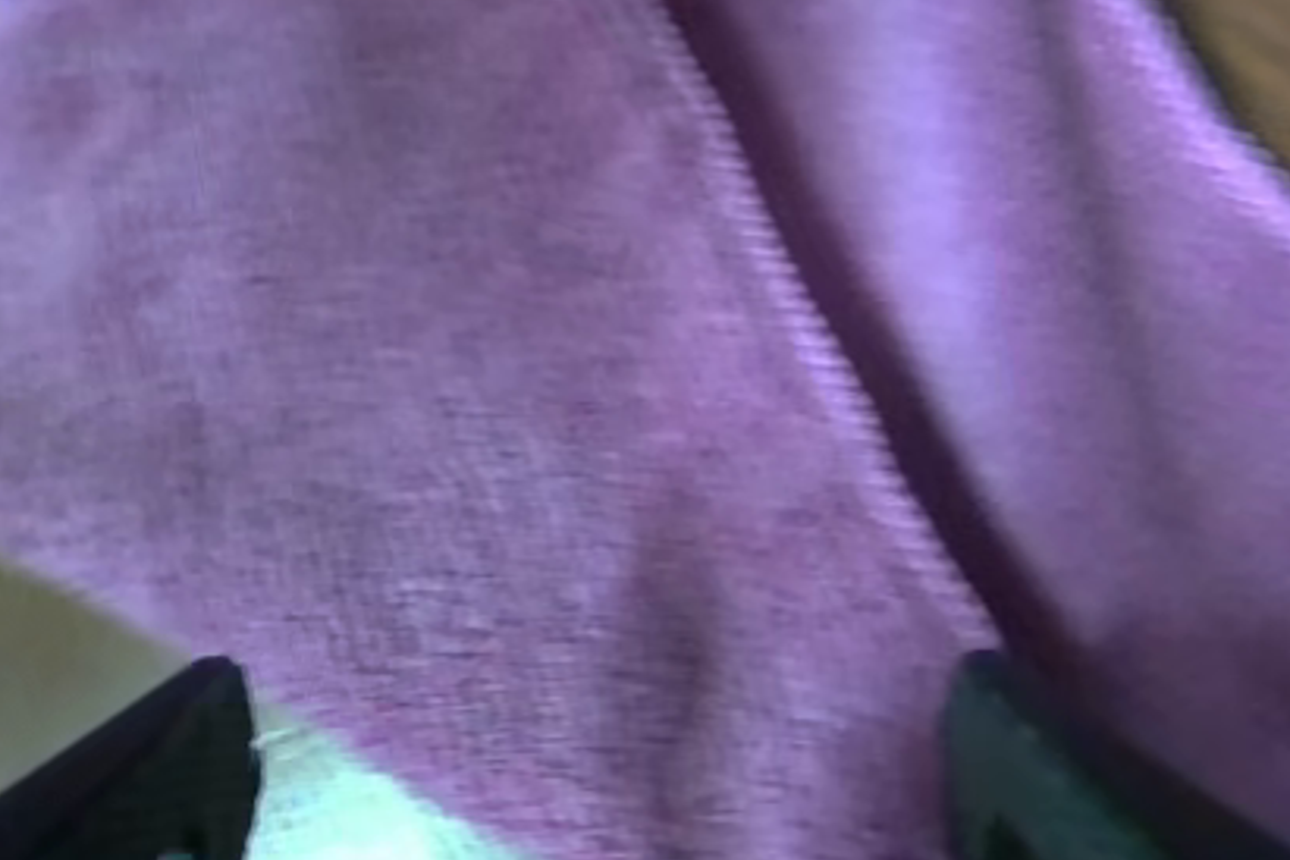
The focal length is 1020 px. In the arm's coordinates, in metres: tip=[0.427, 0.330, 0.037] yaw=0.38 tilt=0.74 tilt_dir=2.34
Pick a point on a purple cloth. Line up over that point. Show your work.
Purple cloth: at (547, 299)
Spot straight below the gripper: (684, 700)
Gap right in the image ≈ -0.020 m
Gap up in the image ≈ 0.056 m
Image right, in the arm's axes = (cos(yaw), sin(yaw)) = (cos(0.38), sin(0.38)) = (0.929, 0.371)
Image up, in the arm's axes = (-sin(yaw), cos(yaw)) = (-0.371, 0.929)
Move = gap right × image right + gap up × image up = -0.020 × (0.929, 0.371) + 0.056 × (-0.371, 0.929) = (-0.039, 0.045) m
New position = tip + move = (0.427, 0.330) + (-0.039, 0.045) = (0.388, 0.375) m
Length of the move = √((-0.039)² + 0.045²) = 0.060 m
Already lined up (within 0.02 m)? 0.060 ≥ 0.02, so no
